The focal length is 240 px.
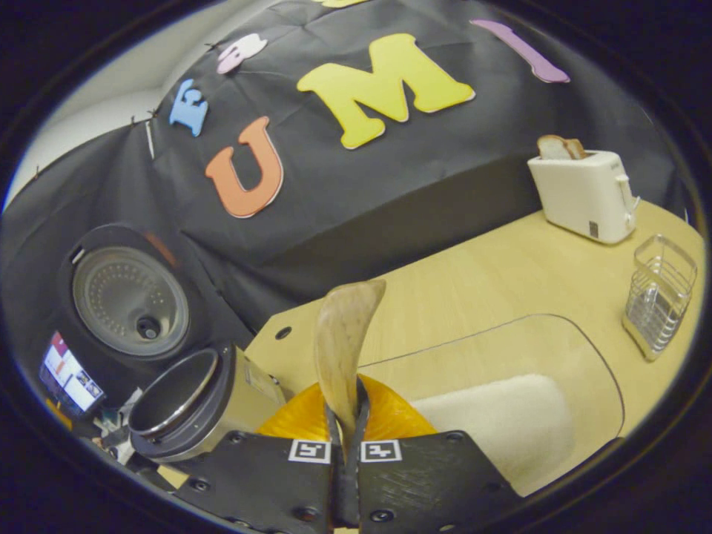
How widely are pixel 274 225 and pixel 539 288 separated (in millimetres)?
695

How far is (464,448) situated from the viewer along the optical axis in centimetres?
5.3

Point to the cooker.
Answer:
(187, 405)

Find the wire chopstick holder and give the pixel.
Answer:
(658,297)

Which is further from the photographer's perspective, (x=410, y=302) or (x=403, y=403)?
(x=410, y=302)

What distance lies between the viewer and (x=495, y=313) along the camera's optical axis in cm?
31.5

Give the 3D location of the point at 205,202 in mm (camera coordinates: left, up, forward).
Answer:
(539, 285, 742)

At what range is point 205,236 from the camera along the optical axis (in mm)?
813

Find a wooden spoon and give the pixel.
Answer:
[343,345]

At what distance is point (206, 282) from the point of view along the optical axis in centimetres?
88.9

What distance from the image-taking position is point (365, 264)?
69.9 cm

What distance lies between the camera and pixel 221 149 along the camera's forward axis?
0.630 metres

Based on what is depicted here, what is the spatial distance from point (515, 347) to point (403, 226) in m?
0.440

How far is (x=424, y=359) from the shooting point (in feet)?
1.024

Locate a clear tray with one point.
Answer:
(538, 371)

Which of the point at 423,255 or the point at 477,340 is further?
the point at 423,255

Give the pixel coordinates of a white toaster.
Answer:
[583, 188]

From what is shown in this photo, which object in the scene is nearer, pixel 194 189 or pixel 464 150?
pixel 464 150

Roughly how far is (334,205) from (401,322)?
388 millimetres

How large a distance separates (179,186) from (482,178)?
103.0cm

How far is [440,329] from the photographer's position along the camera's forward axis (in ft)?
1.148

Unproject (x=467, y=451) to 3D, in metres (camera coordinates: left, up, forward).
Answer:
(-0.039, -0.067, 0.051)
